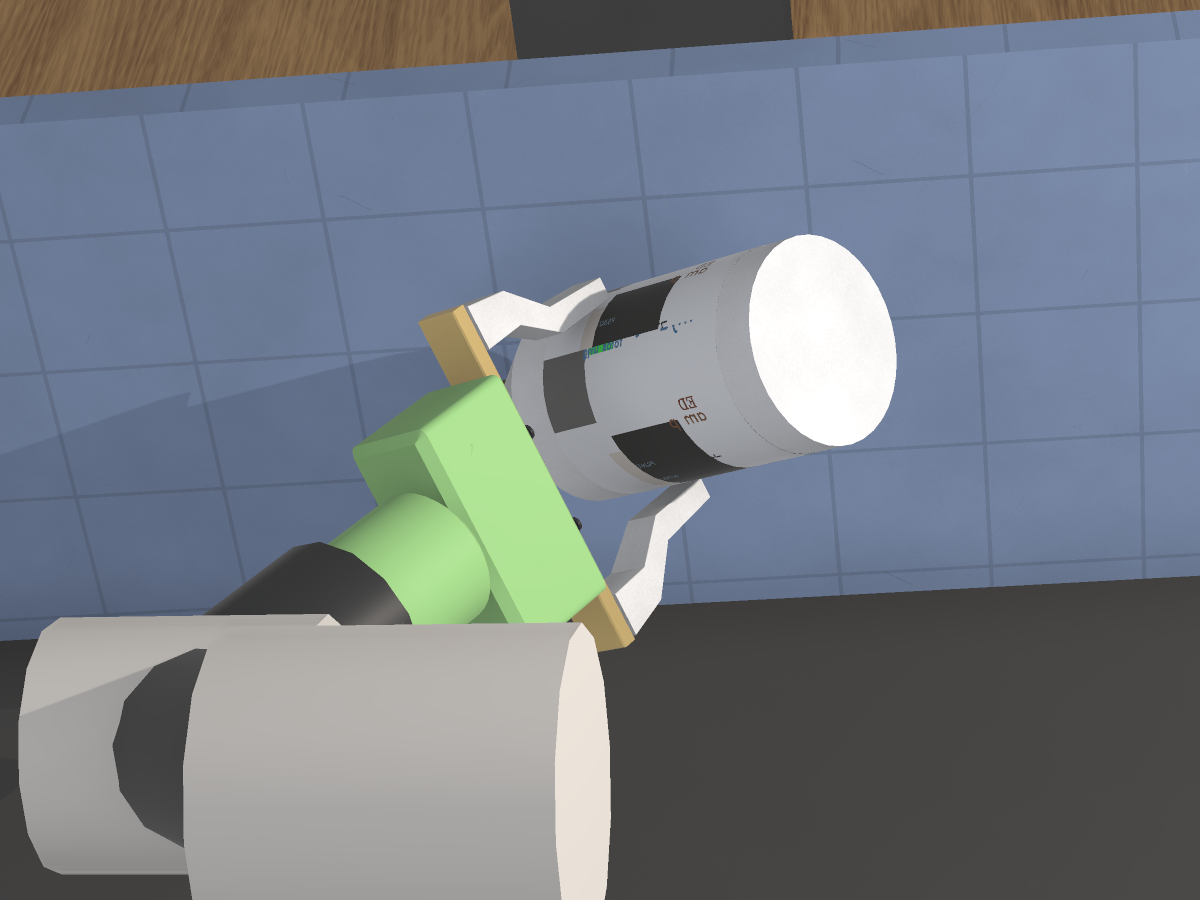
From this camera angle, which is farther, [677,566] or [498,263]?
[677,566]

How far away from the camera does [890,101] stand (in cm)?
108.4

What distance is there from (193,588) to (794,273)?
1.039ft

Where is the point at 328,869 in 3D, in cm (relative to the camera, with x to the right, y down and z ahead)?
(-5.8, 8.9, 68.1)

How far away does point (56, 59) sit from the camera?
125.83 inches

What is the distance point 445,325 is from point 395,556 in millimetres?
90

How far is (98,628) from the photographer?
36.26 inches

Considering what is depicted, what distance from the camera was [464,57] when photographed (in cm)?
310.3

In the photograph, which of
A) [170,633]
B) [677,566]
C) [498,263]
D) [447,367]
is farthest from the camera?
[677,566]

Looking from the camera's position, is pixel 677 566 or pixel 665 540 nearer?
pixel 665 540

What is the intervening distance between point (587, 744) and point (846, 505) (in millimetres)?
483

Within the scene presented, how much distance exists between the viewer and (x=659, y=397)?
1033 mm

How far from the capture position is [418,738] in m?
0.679

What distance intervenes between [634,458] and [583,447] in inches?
0.76

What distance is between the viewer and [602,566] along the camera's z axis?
3.959ft

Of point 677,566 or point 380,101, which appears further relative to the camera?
point 677,566

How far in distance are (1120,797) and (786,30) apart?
66.53 inches

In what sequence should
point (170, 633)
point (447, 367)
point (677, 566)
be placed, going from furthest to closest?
point (677, 566), point (447, 367), point (170, 633)

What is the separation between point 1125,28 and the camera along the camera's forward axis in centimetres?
107.5

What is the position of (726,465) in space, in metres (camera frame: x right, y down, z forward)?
(0.041, 0.005, 1.047)

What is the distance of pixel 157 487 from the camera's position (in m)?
1.196

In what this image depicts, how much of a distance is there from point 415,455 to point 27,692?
15.1cm

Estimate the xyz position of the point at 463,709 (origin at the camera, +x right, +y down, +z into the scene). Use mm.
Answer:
(-29, 55, 680)
